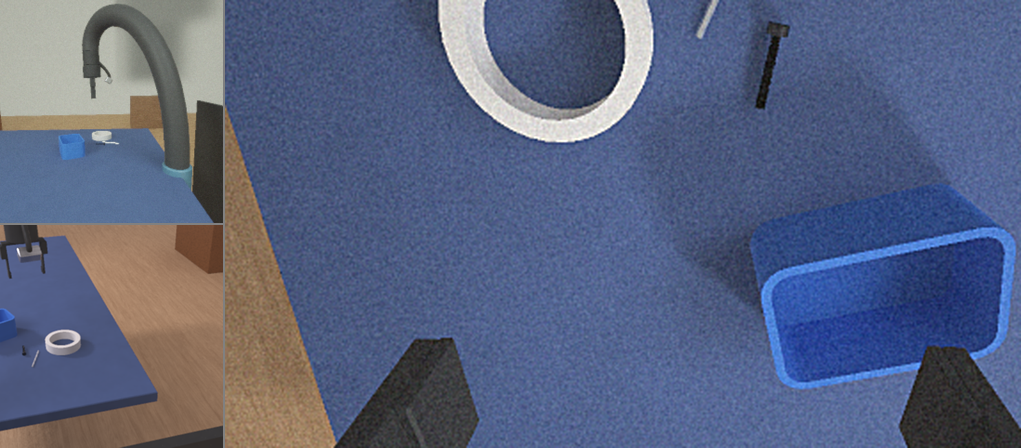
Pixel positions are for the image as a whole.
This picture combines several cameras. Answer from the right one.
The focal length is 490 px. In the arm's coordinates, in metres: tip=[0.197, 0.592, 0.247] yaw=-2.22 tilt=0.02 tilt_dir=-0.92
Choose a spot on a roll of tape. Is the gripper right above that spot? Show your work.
Roll of tape: pixel (472, 43)
Where the gripper would land: (692, 108)
Error right in the image ≈ -0.108 m
Error up in the image ≈ 0.033 m
Image right, in the arm's axes = (cos(yaw), sin(yaw)) = (cos(-2.22), sin(-2.22)) = (-0.605, -0.797)
Image up, in the arm's axes = (-sin(yaw), cos(yaw)) = (0.797, -0.605)
Move = error right × image right + error up × image up = -0.108 × (-0.605, -0.797) + 0.033 × (0.797, -0.605) = (0.092, 0.066) m
New position = tip + move = (0.197, 0.592) + (0.092, 0.066) = (0.289, 0.658) m
Distance to move = √(0.092² + 0.066²) = 0.113 m
Lined up (within 0.02 m)? 0.113 ≥ 0.02, so no
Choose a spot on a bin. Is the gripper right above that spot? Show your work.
Bin: pixel (887, 292)
Where the gripper would land: (692, 108)
Error right in the image ≈ 0.134 m
Error up in the image ≈ -0.119 m
Image right, in the arm's axes = (cos(yaw), sin(yaw)) = (cos(-2.22), sin(-2.22)) = (-0.605, -0.797)
Image up, in the arm's axes = (-sin(yaw), cos(yaw)) = (0.797, -0.605)
Move = error right × image right + error up × image up = 0.134 × (-0.605, -0.797) + (-0.119) × (0.797, -0.605) = (-0.176, -0.035) m
New position = tip + move = (0.197, 0.592) + (-0.176, -0.035) = (0.021, 0.557) m
Distance to move = √((-0.176)² + (-0.035)²) = 0.179 m
Lined up (within 0.02 m)? 0.179 ≥ 0.02, so no
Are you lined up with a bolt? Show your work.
Bolt: pixel (771, 59)
Where the gripper would land: (692, 108)
Error right in the image ≈ 0.039 m
Error up in the image ≈ 0.027 m
Image right, in the arm's axes = (cos(yaw), sin(yaw)) = (cos(-2.22), sin(-2.22)) = (-0.605, -0.797)
Image up, in the arm's axes = (-sin(yaw), cos(yaw)) = (0.797, -0.605)
Move = error right × image right + error up × image up = 0.039 × (-0.605, -0.797) + 0.027 × (0.797, -0.605) = (-0.002, -0.047) m
New position = tip + move = (0.197, 0.592) + (-0.002, -0.047) = (0.195, 0.545) m
Distance to move = √((-0.002)² + (-0.047)²) = 0.047 m
Lined up (within 0.02 m)? 0.047 ≥ 0.02, so no
